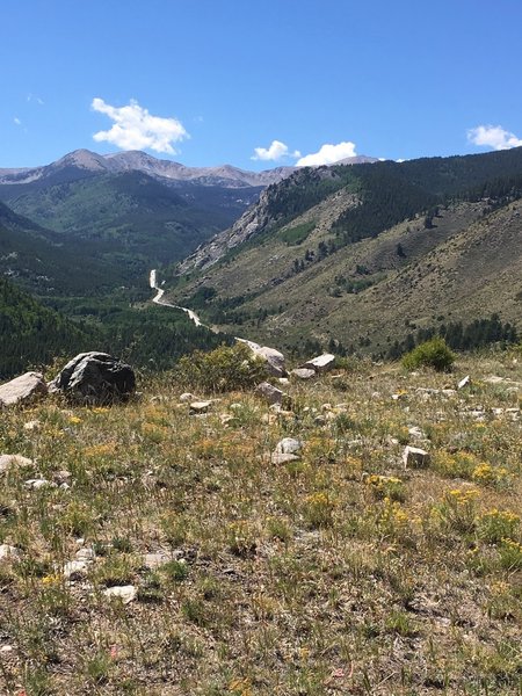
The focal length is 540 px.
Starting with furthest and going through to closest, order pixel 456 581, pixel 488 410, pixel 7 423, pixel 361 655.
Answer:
pixel 488 410
pixel 7 423
pixel 456 581
pixel 361 655

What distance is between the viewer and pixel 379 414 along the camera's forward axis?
45.9 feet

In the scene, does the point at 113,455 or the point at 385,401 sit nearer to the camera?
the point at 113,455

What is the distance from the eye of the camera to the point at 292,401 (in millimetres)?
15141

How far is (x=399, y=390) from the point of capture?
57.4 feet

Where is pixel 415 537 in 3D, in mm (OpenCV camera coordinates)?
(2191, 2683, 7656)

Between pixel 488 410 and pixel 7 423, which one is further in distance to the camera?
pixel 488 410

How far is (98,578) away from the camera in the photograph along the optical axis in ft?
21.0

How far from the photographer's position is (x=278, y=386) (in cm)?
1816

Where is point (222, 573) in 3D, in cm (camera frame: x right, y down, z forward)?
(-48, 281, 675)

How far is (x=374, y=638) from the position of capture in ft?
18.7

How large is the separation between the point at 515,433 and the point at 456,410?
7.97ft

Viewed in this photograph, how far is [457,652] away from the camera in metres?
5.48

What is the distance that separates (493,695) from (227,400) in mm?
10770

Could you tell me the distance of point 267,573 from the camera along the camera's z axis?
6.78 m

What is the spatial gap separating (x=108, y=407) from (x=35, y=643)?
9285 millimetres

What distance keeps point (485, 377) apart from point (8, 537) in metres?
17.2

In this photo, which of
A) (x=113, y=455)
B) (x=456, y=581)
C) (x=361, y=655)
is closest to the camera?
(x=361, y=655)

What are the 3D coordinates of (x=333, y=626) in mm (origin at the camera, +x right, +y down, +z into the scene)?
(781, 3007, 5832)

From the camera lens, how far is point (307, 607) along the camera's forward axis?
613cm

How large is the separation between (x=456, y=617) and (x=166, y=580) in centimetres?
332

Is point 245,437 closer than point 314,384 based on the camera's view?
Yes

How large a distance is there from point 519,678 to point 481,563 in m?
1.90
